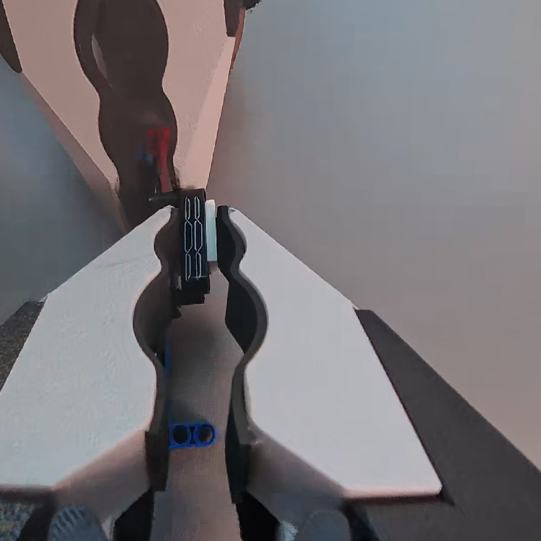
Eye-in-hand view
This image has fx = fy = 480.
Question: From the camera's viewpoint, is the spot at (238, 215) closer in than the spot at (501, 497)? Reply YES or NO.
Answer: NO

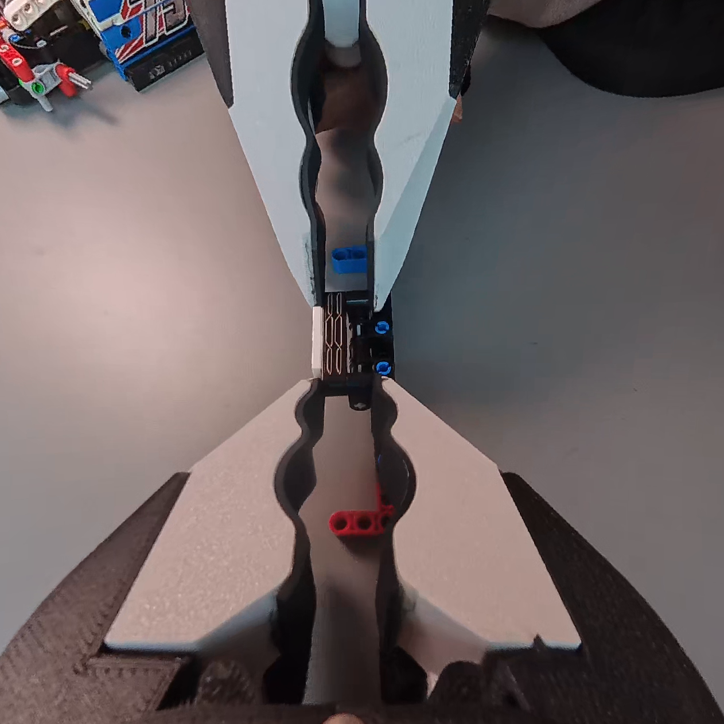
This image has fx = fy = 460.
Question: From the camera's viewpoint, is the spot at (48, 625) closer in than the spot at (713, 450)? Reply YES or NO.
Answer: YES

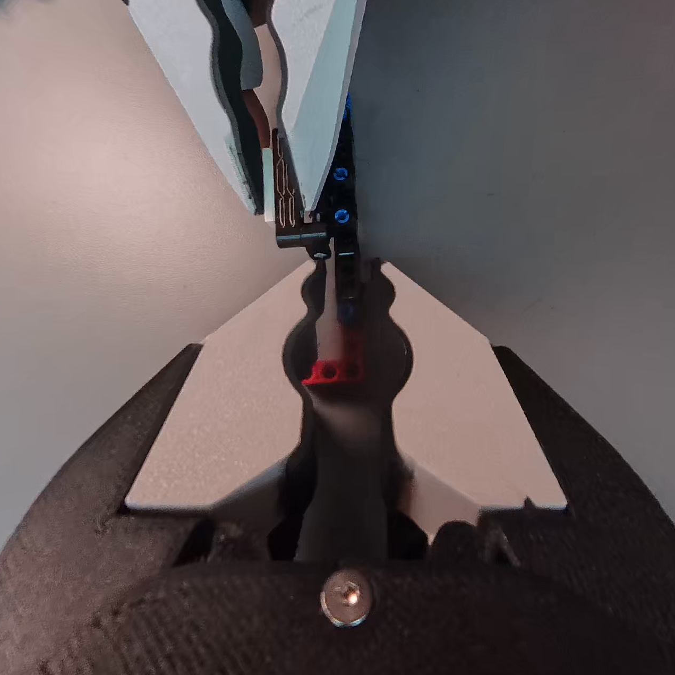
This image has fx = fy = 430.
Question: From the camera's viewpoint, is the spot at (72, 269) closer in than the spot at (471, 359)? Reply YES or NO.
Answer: NO

